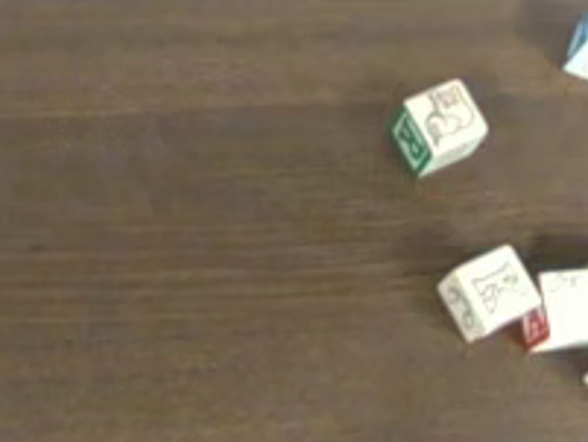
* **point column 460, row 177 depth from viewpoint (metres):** 0.479
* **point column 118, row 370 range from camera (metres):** 0.420
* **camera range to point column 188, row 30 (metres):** 0.488
